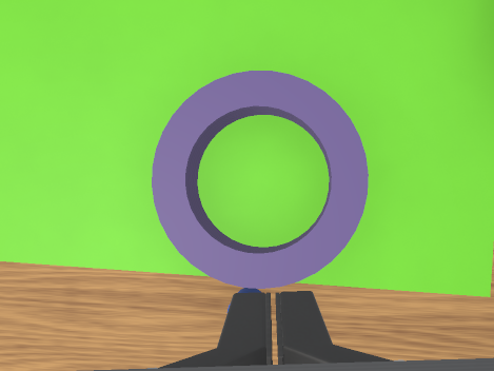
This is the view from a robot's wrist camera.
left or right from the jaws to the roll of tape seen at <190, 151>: Left
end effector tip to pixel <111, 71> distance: 194 mm
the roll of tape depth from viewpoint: 212 mm
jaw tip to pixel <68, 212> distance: 185 mm
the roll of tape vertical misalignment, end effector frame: 17 mm up
